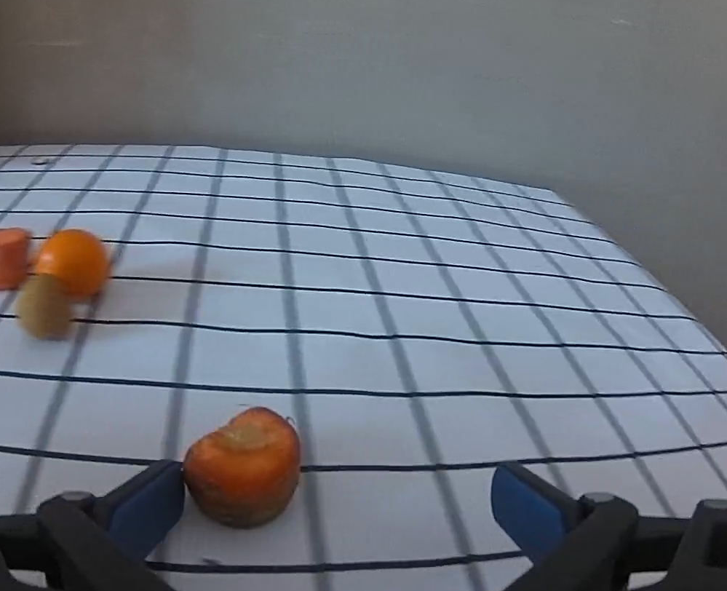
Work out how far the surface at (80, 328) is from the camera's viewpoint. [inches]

8.7 inches.

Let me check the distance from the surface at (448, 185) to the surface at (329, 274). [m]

0.227 meters.

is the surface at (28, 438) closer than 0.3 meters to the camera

Yes.

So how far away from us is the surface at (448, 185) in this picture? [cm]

48.8 centimeters.

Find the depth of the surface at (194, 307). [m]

0.251 meters.

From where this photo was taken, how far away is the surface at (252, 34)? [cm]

44.2 centimeters.

